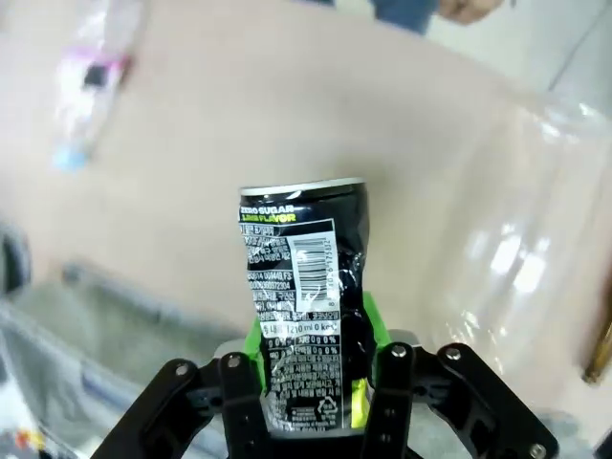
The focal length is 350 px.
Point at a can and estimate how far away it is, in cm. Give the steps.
Pixel: (304, 229)
Endpoints: (256, 312), (362, 302)
Span in pixels = sqrt((362 - 256)^2 + (312 - 302)^2) = 106 px
Physical span ≈ 3.7 cm
Distance = focal length * physical span / span in pixels = 350 * 3.7 / 106 = 12.2 cm
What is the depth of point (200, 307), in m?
0.309
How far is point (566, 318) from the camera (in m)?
0.257
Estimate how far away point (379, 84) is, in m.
0.242
